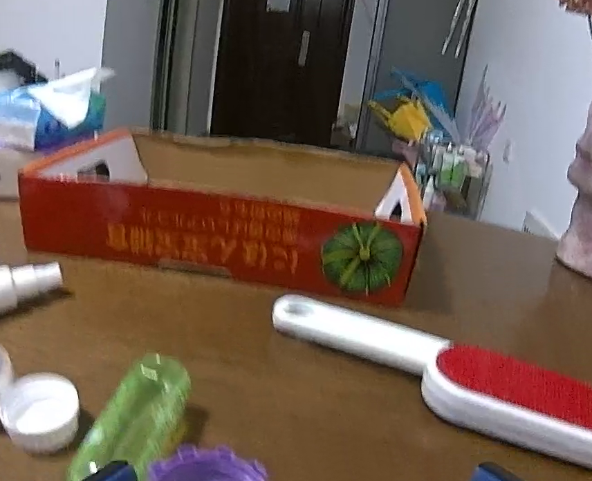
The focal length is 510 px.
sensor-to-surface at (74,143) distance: 22.9in
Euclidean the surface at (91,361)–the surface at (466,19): 121.9in
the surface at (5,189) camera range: 21.2in
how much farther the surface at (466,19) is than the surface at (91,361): 98.6in
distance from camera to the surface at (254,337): 12.8in
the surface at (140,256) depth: 15.7in
